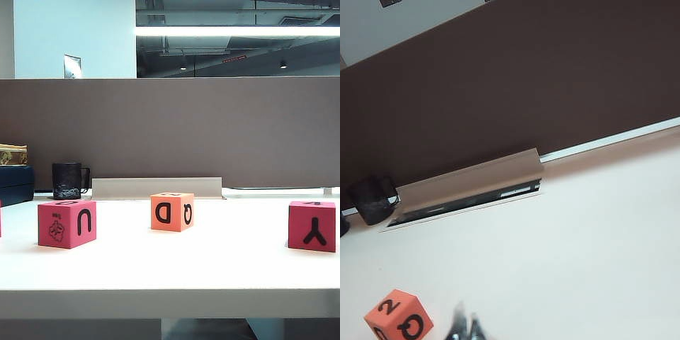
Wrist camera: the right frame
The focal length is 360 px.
remaining end effector advance to the orange block at x=399, y=322 (inches) ... 9
the orange block at x=399, y=322 left/right of gripper ... left
